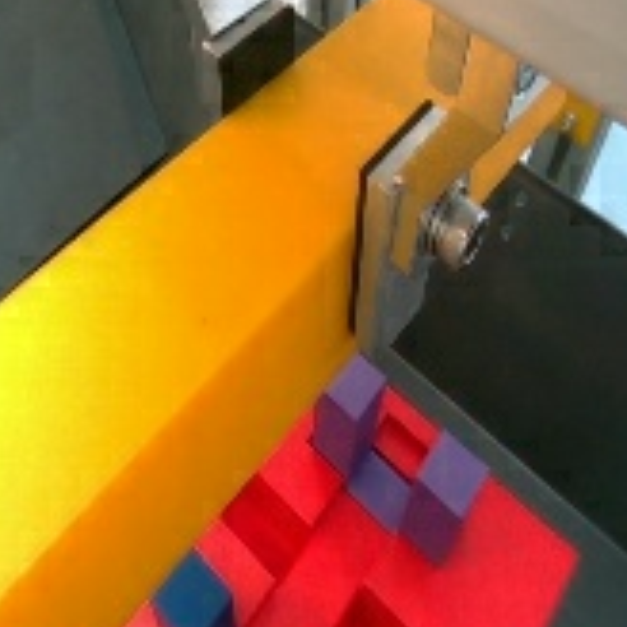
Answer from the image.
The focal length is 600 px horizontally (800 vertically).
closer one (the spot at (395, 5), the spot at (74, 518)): the spot at (74, 518)
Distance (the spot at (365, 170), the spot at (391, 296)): 2.2 centimeters
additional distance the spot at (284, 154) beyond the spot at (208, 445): 2.1 centimeters
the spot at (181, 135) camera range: 57.9 centimeters
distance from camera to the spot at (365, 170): 10.8 centimeters
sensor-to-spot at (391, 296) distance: 12.1 centimeters
